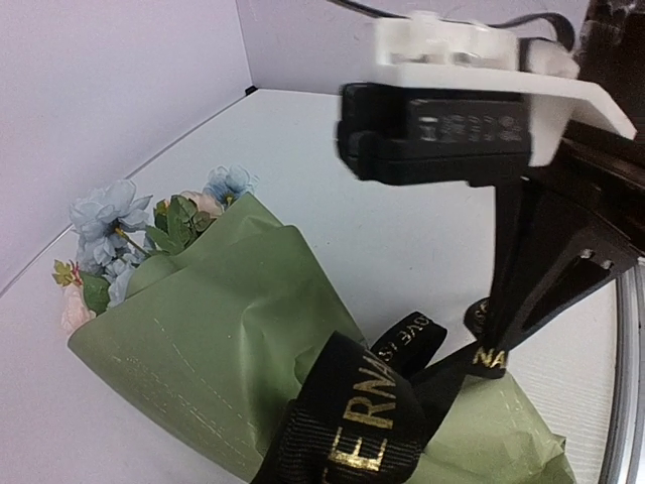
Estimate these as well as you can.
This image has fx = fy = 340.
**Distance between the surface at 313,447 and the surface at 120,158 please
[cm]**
62.7 cm

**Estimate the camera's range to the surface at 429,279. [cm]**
30.9 cm

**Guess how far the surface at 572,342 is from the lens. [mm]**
233 mm

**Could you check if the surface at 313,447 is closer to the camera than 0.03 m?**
No

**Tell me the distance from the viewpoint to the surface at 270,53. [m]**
0.695 m

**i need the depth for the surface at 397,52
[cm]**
6.8 cm

